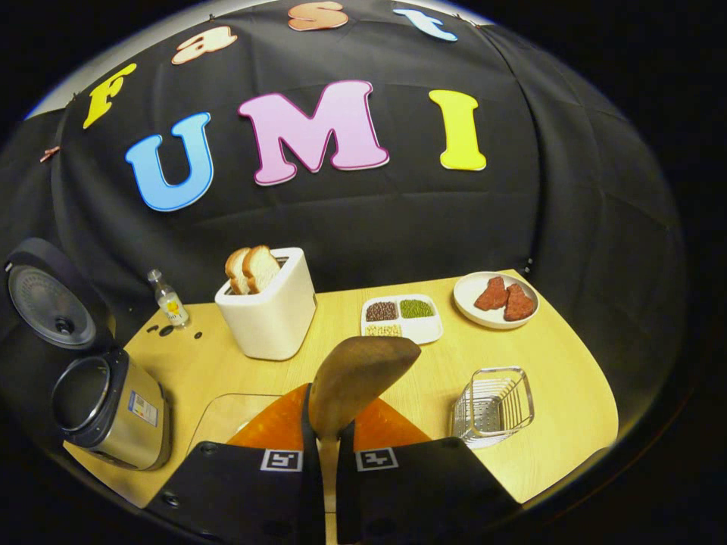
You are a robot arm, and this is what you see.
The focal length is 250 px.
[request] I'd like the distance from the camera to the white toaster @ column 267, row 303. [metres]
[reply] approx. 0.354 metres
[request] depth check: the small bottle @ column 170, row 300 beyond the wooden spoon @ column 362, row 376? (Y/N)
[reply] Y
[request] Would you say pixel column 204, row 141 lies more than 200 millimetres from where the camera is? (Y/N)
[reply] Y
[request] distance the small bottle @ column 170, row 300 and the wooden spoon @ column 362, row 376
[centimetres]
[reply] approx. 63.4 centimetres
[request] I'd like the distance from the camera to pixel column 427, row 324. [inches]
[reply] approx. 17.9 inches
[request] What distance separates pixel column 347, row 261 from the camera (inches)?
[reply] approx. 27.6 inches
